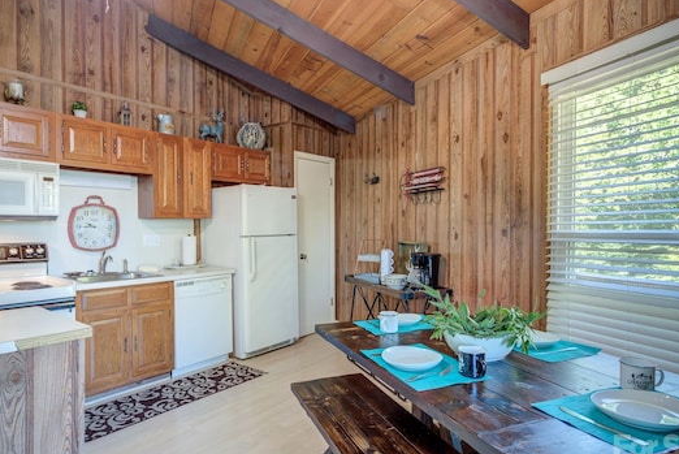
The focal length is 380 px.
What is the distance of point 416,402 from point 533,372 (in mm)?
515

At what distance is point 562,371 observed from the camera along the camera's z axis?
1.44 metres

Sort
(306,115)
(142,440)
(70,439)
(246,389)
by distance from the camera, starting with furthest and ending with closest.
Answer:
(306,115)
(246,389)
(142,440)
(70,439)

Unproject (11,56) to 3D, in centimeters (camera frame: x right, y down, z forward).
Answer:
(-256, -133, 291)

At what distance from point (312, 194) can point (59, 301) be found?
2.89m

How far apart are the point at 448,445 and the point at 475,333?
44 centimetres

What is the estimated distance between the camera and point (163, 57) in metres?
3.81

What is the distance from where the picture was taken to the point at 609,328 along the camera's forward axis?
2.08m

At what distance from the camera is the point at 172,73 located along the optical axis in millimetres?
3868

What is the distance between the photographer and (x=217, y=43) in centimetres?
386

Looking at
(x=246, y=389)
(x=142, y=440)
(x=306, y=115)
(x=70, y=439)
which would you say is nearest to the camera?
(x=70, y=439)

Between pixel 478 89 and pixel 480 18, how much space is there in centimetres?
62

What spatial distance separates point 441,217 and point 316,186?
1941mm

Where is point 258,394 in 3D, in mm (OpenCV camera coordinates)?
(-635, 1305, 2900)

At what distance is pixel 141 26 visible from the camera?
366 centimetres

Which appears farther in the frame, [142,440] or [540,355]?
[142,440]

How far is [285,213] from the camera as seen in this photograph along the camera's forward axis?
4.06 metres

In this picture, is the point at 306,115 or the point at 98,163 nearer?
the point at 98,163

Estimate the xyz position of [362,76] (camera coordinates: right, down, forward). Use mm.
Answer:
(192, -1301, 3286)

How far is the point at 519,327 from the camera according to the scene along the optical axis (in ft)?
4.96

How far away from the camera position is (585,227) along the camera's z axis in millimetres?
2226

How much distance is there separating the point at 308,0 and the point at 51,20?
220 cm

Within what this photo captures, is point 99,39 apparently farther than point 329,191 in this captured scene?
No
